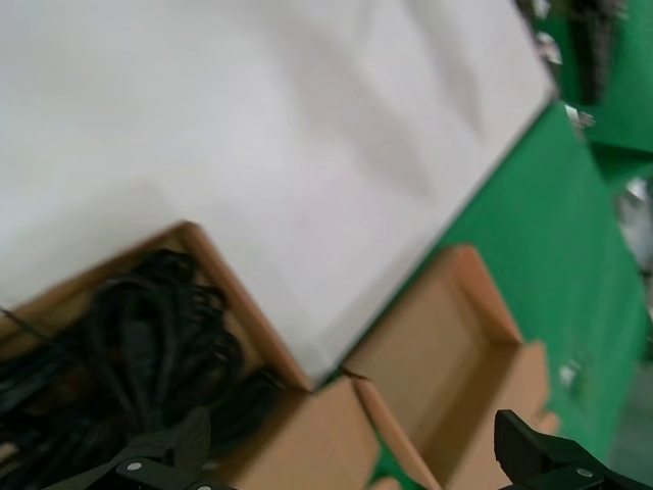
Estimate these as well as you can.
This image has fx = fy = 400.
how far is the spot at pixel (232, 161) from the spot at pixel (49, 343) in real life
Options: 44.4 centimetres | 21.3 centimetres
21.3 centimetres
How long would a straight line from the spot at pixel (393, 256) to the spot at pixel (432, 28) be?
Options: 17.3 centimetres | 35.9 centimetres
35.9 centimetres
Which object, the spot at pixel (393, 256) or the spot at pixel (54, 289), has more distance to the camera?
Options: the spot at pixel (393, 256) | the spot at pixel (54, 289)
the spot at pixel (393, 256)
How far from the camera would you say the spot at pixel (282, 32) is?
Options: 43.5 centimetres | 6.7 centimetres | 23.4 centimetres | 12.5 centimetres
43.5 centimetres
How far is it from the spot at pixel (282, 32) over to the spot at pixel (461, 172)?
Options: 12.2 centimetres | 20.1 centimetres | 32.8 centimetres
32.8 centimetres
